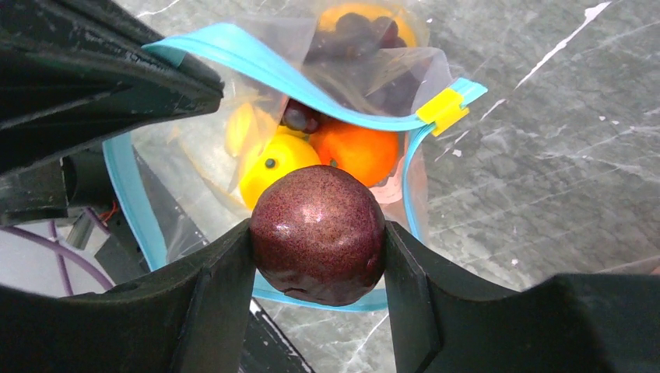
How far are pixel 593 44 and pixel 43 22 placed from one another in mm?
367

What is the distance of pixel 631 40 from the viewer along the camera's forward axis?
0.923 feet

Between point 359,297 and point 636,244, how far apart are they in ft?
0.945

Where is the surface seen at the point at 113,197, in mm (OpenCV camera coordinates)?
(-253, 15, 381)

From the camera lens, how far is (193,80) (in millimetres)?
117

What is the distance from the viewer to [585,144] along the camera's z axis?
290 mm

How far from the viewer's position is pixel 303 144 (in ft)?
0.775

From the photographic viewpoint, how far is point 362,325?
0.337 m

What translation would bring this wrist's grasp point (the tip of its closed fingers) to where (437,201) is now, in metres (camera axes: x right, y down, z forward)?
(0.102, -0.003, 0.169)

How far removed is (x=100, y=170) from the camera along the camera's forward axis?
357mm

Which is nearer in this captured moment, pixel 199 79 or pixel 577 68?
pixel 199 79

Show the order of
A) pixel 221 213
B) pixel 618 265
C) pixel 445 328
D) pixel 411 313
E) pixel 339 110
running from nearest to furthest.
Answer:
pixel 445 328, pixel 411 313, pixel 339 110, pixel 618 265, pixel 221 213

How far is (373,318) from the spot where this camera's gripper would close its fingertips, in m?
0.221

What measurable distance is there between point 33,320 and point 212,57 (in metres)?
0.079

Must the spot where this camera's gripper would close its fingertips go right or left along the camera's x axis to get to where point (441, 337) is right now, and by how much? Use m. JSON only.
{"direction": "right", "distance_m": 0.026}

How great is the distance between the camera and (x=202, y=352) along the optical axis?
0.267 feet

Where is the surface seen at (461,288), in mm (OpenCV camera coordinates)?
(27, 22, 71)

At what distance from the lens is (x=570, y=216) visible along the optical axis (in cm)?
29.4

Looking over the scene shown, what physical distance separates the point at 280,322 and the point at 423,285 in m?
0.312

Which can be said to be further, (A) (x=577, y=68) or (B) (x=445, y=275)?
(A) (x=577, y=68)

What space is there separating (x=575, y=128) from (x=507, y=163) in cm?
6.3

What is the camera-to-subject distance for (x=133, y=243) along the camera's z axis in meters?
0.385

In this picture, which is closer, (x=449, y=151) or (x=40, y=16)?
(x=40, y=16)

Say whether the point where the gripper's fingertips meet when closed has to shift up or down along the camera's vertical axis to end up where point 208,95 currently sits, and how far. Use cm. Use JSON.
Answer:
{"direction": "up", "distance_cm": 5.2}

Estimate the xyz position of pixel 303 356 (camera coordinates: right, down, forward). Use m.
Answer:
(-0.034, 0.179, 0.351)

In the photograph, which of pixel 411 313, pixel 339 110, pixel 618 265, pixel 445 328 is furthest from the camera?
pixel 618 265

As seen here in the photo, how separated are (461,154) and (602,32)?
153 mm
